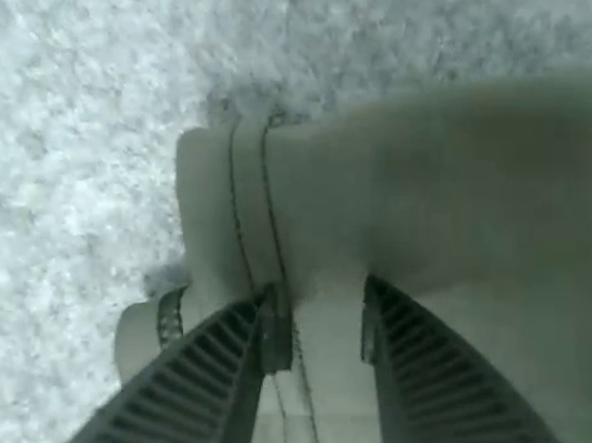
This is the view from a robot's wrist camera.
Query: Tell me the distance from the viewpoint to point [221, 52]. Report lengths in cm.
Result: approximately 13.5 cm
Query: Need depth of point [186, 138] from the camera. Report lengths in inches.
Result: approximately 5.4 in
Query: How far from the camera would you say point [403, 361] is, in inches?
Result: approximately 4.0 in
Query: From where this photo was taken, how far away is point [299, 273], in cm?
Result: approximately 13.5 cm
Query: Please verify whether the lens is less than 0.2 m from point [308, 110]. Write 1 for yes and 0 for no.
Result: 1
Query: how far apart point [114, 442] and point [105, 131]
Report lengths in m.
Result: approximately 0.080 m
